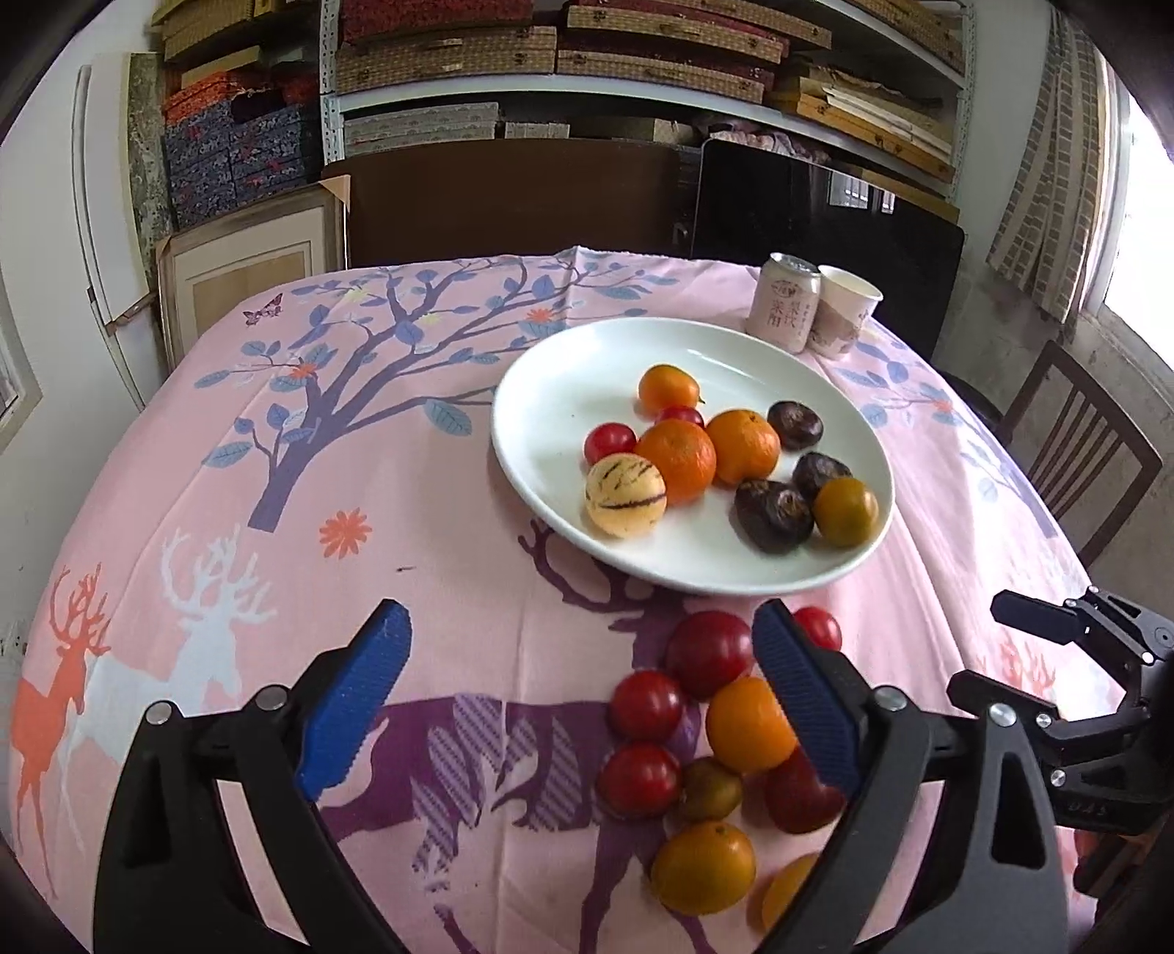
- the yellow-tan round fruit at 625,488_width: 1.5 inches
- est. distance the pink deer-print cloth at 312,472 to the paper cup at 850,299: 18.6 inches
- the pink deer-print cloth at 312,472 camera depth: 9.9 inches
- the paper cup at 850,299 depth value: 13.8 inches
